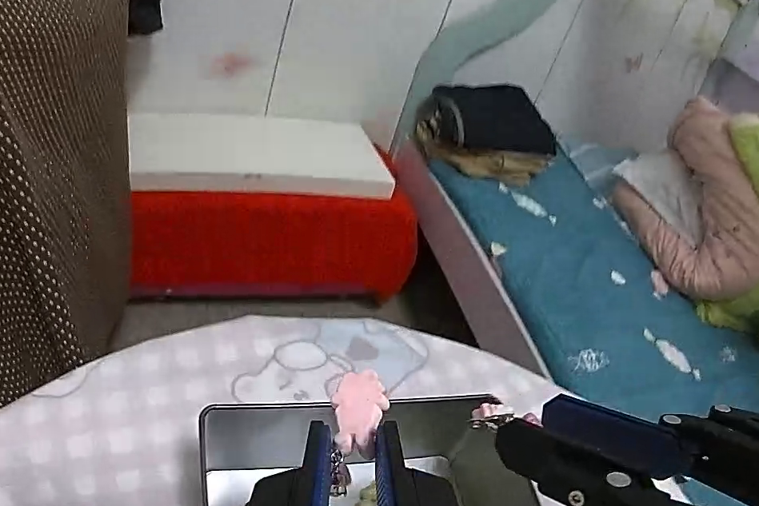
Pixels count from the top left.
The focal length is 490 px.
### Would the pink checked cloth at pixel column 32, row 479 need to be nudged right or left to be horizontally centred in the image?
Right.

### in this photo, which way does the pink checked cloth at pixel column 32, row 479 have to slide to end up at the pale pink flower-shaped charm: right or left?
Right.

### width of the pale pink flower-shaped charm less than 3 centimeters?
Yes.

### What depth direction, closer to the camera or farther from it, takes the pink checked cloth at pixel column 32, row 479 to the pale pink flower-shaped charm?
Closer.

